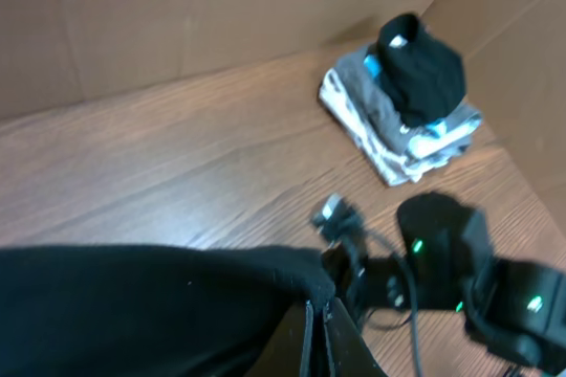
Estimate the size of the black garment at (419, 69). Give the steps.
True span: about 21.5 cm
Endpoints: (390, 22), (447, 114)
Apparent span = sqrt((447 - 390)^2 + (114 - 22)^2) = 108 px
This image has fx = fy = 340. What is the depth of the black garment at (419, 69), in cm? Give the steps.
Depth = focal length * true span / apparent span = 340 * 21.5 / 108 = 67.7 cm
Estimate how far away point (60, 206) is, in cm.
43.9
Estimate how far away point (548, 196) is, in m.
0.842
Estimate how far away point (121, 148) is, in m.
0.498
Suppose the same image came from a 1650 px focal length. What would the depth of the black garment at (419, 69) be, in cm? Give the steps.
Depth = focal length * true span / apparent span = 1650 * 21.5 / 108 = 328.5 cm
